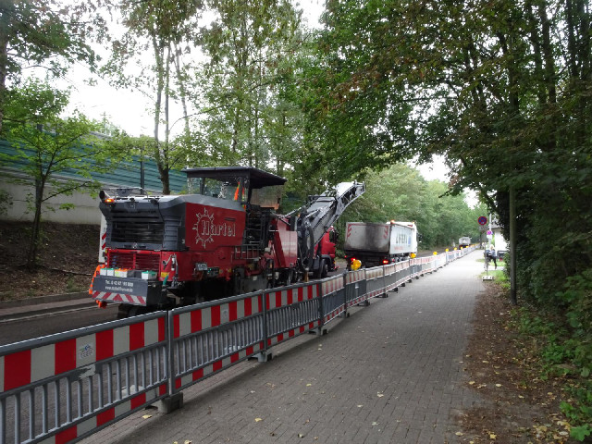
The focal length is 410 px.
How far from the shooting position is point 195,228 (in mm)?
8203

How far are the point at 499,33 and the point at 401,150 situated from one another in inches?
158

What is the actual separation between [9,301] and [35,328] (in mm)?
3008

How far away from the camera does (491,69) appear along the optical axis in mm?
7320

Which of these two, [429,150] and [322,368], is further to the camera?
[429,150]

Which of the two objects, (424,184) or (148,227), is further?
(424,184)

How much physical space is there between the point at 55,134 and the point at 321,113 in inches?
402

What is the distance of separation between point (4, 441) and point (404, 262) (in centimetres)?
1700

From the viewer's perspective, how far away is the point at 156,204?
26.5ft

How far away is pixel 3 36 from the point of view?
7.40 meters

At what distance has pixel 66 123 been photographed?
12617 millimetres

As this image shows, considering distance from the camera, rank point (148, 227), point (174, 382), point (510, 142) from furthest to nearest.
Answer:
point (148, 227), point (510, 142), point (174, 382)

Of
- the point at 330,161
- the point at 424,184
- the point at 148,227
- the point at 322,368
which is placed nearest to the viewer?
the point at 322,368

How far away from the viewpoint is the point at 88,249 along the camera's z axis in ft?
54.4

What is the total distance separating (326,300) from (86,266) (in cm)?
1079

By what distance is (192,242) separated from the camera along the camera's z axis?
26.8ft

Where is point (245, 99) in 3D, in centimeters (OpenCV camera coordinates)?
(-193, -468, 1554)

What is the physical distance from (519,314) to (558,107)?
562 cm

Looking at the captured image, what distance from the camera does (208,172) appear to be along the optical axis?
1055cm

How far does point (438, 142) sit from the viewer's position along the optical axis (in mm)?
8156

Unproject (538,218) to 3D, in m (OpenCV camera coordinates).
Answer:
(5.03, -0.07, 8.42)

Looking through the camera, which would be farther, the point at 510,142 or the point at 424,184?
the point at 424,184

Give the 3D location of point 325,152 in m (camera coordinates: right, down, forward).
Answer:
(0.97, -2.32, 13.50)
